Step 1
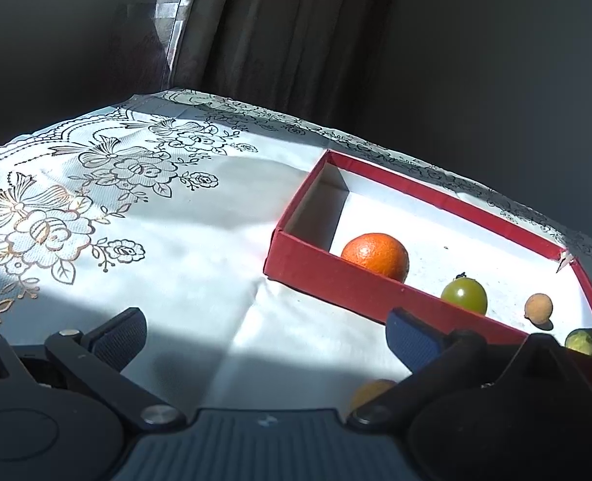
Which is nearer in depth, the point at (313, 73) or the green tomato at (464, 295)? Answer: the green tomato at (464, 295)
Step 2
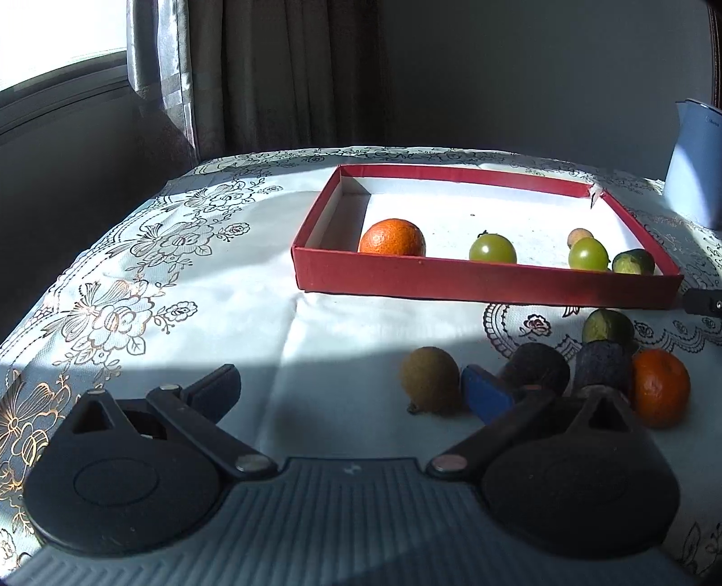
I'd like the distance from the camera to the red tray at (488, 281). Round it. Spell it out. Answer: twenty centimetres
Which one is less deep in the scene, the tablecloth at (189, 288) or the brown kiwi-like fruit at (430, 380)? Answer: the brown kiwi-like fruit
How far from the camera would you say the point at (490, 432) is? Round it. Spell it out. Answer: seven centimetres
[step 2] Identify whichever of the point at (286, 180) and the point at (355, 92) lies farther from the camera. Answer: the point at (355, 92)
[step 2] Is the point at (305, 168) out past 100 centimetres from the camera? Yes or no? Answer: no
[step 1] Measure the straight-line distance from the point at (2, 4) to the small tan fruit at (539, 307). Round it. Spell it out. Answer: eighty-seven centimetres
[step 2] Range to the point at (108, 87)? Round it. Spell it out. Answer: forty-nine centimetres
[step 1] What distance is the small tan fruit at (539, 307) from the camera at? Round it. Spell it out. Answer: twenty-six centimetres
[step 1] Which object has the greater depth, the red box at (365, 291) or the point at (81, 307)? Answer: the red box at (365, 291)
